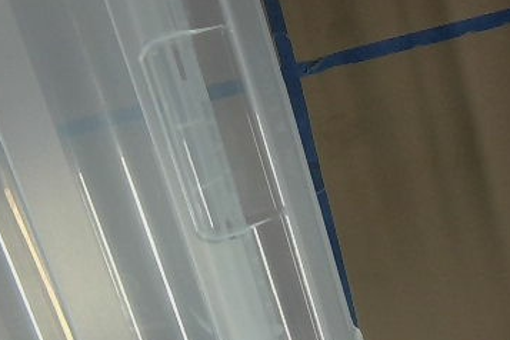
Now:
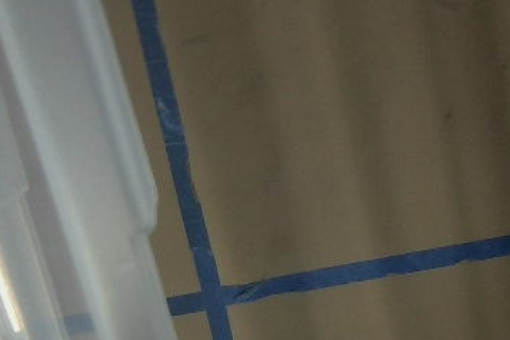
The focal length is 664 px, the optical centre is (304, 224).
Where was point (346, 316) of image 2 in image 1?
[387, 81]
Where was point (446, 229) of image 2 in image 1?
[455, 8]
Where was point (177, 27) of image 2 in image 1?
out of view
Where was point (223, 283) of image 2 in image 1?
[297, 60]
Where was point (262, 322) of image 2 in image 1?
[326, 89]
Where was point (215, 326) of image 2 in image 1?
[292, 94]
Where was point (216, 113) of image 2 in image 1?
out of view
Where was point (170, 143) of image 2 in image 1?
out of view
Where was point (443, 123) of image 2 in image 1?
out of view
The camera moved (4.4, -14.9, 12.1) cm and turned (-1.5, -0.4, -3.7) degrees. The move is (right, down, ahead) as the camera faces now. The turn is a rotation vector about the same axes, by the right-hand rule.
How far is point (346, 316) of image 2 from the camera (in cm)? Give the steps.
Same point in image 1: (387, 81)
Lens distortion: small
Corrected for the turn = (387, 81) rotated by (1.5, 0.4, 3.7) degrees = (402, 68)
Disparity in y = 68 - 316 = -248 px
Pixels from centre = 68 - 224 = -156 px
Depth = (focal length × move down - pixels from centre × move ahead) / disparity = (664 × (-14.9) - (-156) × 12.1) / (-248) = (-9893.6 - (-1887.6)) / (-248) = -8006 / (-248) = 32.3 cm
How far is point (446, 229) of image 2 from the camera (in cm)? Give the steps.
Same point in image 1: (455, 8)
Lens distortion: small
Corrected for the turn = (455, 8) rotated by (1.5, 0.4, 3.7) degrees = (476, -1)
Disparity in y = -1 - 229 = -230 px
Pixels from centre = -1 - 224 = -225 px
Depth = (focal length × move down - pixels from centre × move ahead) / disparity = (664 × (-14.9) - (-225) × 12.1) / (-230) = (-9893.6 - (-2722.5)) / (-230) = -7171.1 / (-230) = 31.2 cm
